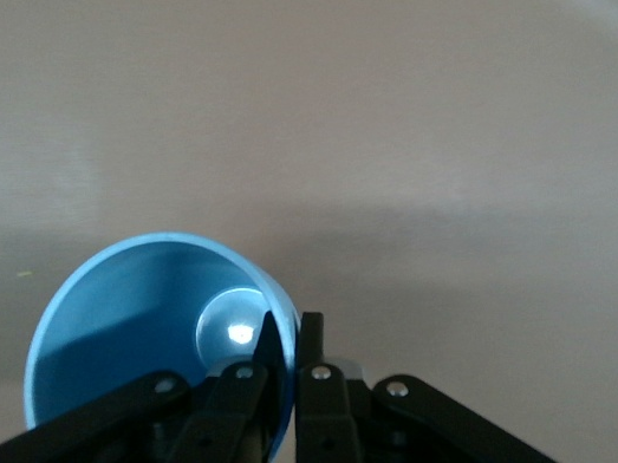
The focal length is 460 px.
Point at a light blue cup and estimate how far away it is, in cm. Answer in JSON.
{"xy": [175, 302], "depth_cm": 18.3}
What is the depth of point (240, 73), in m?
0.28
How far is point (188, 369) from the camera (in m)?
0.19
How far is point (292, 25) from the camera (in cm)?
29.1
